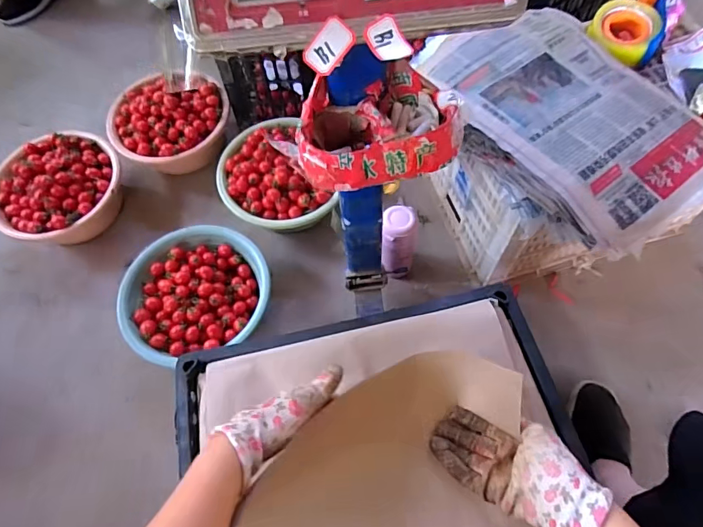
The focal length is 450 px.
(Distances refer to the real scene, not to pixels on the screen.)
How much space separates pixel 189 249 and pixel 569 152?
2.124 feet

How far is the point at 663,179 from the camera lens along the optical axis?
56.3 cm

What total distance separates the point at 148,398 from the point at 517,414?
0.685 meters

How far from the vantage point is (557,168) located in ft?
1.827

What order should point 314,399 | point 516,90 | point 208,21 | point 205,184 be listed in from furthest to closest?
point 205,184 > point 516,90 > point 314,399 > point 208,21

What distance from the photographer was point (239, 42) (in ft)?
1.037

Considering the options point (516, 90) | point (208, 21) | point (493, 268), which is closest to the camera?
point (208, 21)

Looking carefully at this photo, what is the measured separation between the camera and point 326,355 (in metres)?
0.518

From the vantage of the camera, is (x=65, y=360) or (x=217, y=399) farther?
(x=65, y=360)

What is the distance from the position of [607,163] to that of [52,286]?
1.001 metres

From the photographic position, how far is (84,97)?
1.185 metres

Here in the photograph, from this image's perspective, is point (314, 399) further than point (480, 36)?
No

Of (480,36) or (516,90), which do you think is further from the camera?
(480,36)

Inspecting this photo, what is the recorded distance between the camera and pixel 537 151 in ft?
1.872

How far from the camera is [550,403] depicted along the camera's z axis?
482 millimetres

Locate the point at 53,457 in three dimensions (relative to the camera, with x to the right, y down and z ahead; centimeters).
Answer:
(-51.4, 33.4, 76.9)

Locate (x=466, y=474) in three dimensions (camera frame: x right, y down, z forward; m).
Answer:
(0.115, 0.211, 0.445)

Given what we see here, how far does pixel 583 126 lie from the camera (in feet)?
1.948

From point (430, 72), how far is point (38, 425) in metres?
0.891

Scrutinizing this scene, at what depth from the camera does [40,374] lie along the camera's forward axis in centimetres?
82.8

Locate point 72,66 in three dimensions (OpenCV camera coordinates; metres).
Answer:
(-0.753, -0.532, 1.205)

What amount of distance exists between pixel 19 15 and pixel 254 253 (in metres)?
1.078

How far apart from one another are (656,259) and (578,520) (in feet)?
2.009
